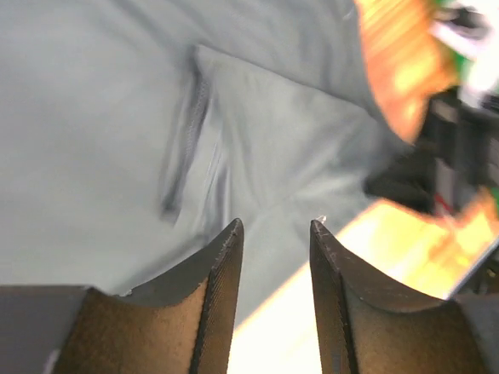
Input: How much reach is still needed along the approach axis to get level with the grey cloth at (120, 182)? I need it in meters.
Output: 0.077 m.
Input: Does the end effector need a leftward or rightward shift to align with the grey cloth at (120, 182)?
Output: Left.
